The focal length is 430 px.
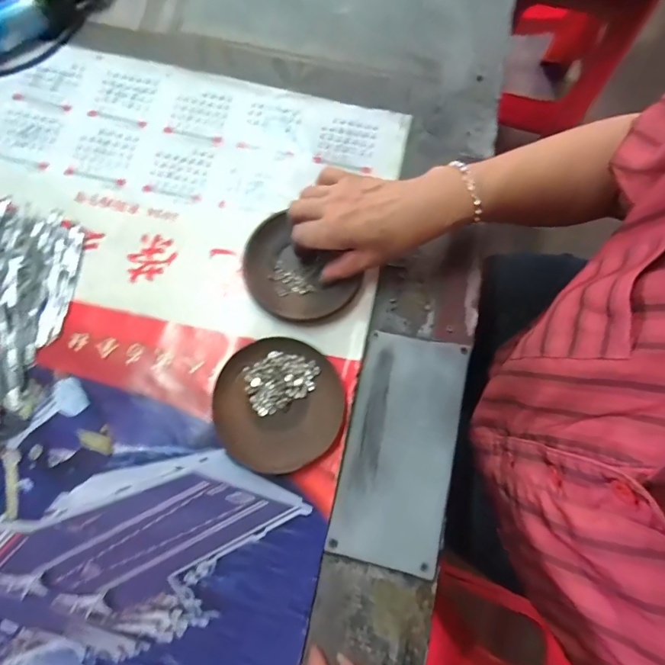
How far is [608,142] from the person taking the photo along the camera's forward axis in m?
0.36

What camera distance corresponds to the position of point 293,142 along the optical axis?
17.89 inches

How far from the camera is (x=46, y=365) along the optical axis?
0.40 metres

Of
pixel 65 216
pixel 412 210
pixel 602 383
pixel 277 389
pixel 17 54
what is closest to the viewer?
pixel 602 383

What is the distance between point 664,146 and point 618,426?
18.5 centimetres

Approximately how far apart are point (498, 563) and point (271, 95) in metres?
0.58

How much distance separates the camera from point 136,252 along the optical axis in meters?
0.43

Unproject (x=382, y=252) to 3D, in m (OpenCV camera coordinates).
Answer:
(0.041, -0.066, 0.356)

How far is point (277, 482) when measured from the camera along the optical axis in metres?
0.38

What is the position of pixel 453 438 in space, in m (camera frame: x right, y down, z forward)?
(0.110, 0.097, 0.392)

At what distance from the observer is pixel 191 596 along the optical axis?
359mm

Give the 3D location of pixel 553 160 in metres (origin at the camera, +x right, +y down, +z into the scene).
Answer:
(0.187, -0.145, 0.363)

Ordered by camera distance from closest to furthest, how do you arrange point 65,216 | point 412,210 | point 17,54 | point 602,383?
point 602,383 < point 412,210 < point 65,216 < point 17,54

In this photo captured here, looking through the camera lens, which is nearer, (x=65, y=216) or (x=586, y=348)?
(x=586, y=348)

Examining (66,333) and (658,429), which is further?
(66,333)

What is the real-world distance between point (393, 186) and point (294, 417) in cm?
21.6

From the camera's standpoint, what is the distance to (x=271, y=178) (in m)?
0.45

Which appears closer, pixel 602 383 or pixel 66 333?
pixel 602 383

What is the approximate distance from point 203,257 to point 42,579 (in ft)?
1.02

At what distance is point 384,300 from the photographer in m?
0.42

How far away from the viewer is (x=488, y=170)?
35.1 centimetres

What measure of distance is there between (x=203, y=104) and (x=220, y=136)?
50 millimetres

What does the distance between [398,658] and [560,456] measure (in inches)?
9.13
